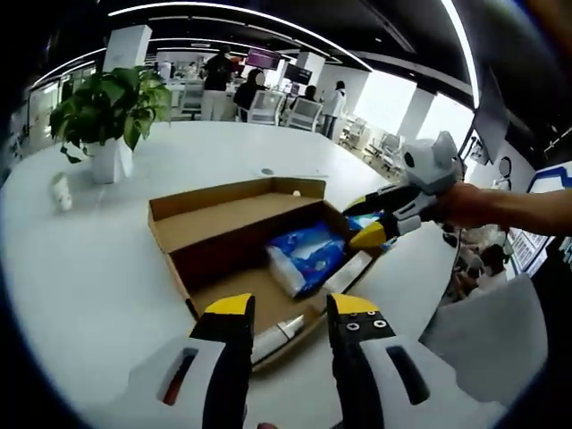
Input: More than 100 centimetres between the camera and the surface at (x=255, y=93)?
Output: yes
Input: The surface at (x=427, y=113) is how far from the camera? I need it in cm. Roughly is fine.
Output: Maybe 346 centimetres.
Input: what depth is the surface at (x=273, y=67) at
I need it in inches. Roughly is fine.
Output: Estimated at 103 inches.
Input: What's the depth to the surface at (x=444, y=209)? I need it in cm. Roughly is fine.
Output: Looks like 20 centimetres.
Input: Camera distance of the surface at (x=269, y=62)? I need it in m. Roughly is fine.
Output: Estimated at 2.50 metres.
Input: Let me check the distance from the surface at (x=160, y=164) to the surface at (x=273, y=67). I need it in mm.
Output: Close to 3283 millimetres.
